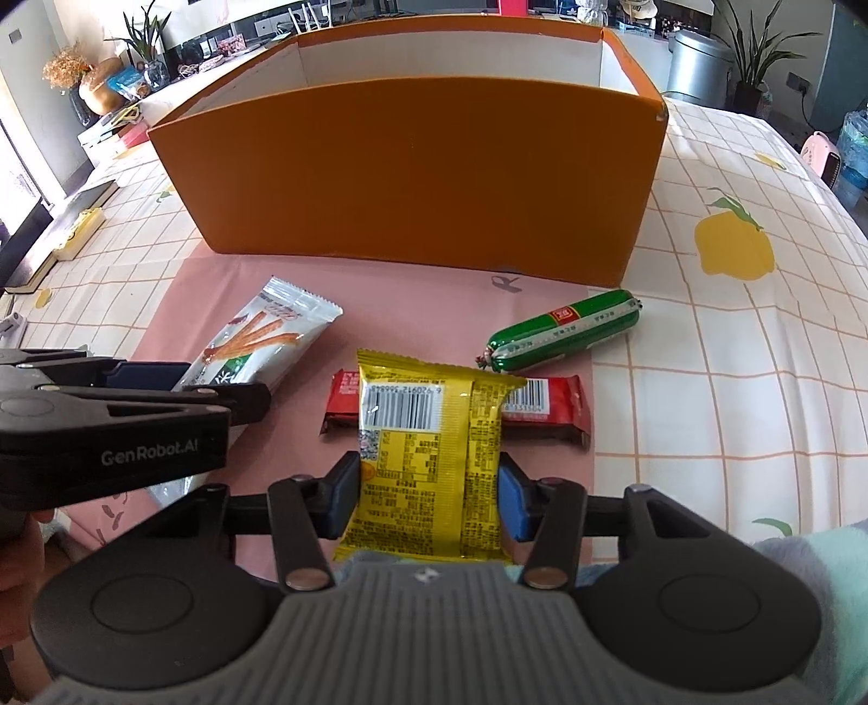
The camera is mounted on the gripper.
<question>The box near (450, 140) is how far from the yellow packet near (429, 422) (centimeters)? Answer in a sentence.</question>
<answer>distance from the yellow packet near (429, 422) to the box near (450, 140) is roughly 12.6cm</answer>
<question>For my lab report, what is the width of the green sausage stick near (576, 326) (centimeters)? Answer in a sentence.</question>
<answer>The green sausage stick near (576, 326) is approximately 2.1cm in width.</answer>
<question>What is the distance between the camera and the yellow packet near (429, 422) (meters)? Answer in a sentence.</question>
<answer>The yellow packet near (429, 422) sits 0.134m from the camera.</answer>
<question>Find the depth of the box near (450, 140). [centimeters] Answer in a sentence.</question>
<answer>The box near (450, 140) sits 16.6cm from the camera.</answer>
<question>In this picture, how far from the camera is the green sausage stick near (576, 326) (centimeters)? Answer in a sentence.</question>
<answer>The camera is separated from the green sausage stick near (576, 326) by 18.3cm.</answer>
